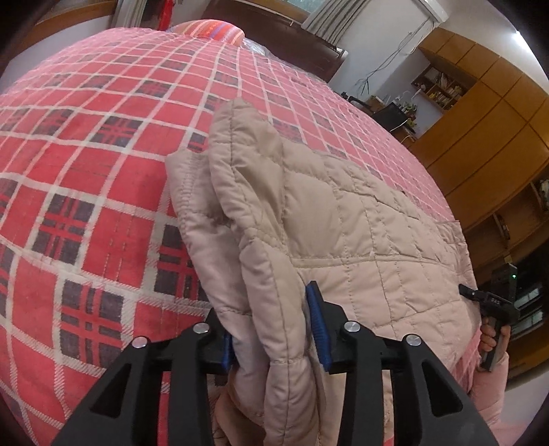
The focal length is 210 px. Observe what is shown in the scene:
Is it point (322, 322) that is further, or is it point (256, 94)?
point (256, 94)

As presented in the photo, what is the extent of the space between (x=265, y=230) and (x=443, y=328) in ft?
0.706

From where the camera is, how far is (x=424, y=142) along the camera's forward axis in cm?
156.1

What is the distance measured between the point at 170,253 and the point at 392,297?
0.537 feet

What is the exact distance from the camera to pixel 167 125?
0.510ft

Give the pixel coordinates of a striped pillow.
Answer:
(213,29)

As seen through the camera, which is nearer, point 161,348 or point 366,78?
point 161,348

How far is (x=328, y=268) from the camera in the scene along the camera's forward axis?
134mm

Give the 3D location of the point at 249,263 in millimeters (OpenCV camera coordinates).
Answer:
(-10, 13, 88)

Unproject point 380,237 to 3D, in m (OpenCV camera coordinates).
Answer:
(0.093, 0.004, 0.168)

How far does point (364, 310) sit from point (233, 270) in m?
0.097

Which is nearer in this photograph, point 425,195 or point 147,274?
point 147,274

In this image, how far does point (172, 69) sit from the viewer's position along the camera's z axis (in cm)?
19.4

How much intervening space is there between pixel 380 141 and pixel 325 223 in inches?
18.91

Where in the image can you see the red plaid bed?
(85, 171)

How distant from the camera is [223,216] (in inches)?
4.07

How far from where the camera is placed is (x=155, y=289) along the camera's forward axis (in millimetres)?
100

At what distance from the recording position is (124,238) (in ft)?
0.332

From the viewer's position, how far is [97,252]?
0.292 ft

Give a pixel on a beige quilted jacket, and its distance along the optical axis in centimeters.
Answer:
(343,223), 15.2 centimeters
